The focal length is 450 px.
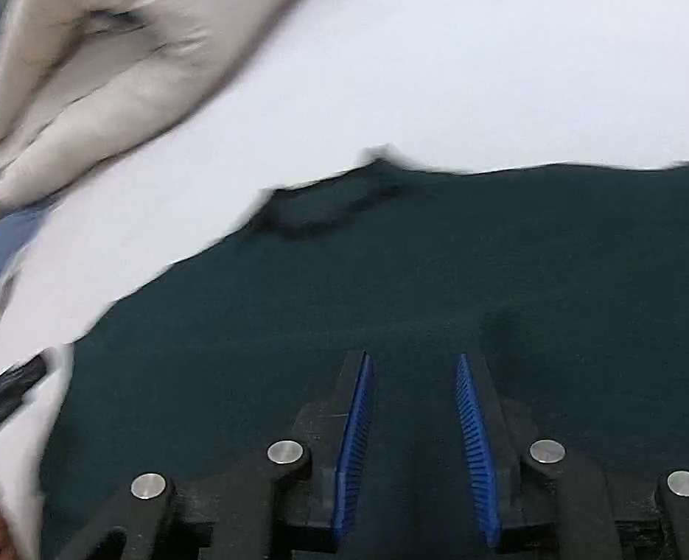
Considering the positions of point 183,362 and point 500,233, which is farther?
point 183,362

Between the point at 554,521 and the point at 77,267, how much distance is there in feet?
1.830

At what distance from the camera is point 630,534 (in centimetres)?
5.8

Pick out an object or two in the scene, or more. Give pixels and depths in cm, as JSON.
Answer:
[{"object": "dark green knitted sweater", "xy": [609, 307], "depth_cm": 13.7}, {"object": "white bed", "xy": [685, 20], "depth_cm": 19.2}]

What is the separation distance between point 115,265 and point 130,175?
0.688 feet

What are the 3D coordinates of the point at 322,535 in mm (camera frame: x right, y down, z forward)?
(-5, 42, 67)

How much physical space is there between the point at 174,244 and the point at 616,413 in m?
0.340

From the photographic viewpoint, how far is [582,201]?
167 mm

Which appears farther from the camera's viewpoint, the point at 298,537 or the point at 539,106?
the point at 539,106

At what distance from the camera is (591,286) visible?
14.6 centimetres

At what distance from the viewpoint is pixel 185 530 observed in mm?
70

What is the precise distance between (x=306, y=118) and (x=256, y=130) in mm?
67

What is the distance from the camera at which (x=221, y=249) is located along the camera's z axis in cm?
29.5

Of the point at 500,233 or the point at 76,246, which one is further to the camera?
the point at 76,246

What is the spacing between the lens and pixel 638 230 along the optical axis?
0.146m

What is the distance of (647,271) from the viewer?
5.30 inches

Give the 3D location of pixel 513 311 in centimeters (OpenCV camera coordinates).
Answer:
(6.2, 1.2, 15.9)

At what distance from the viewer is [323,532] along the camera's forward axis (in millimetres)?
67
